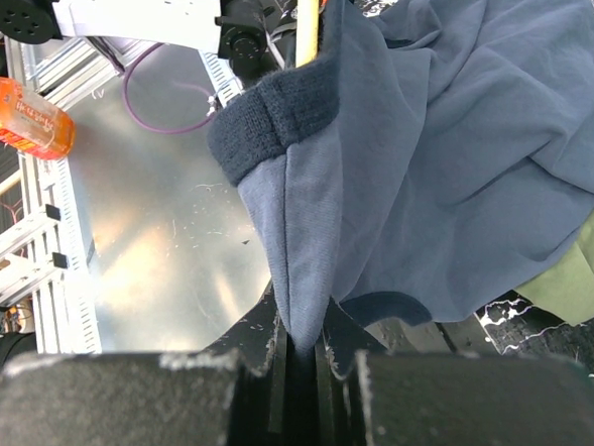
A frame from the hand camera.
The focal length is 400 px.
What is the distance between the camera and the spot at (384, 8)? Measure in cm.
Answer: 62.6
Determine whether the spot at (211, 255) is located at a distance greater than 100 cm from the camera. Return a boolean.
Answer: False
The spot at (467, 281) is it farther from camera than the spot at (386, 20)? Return a boolean.
Answer: False
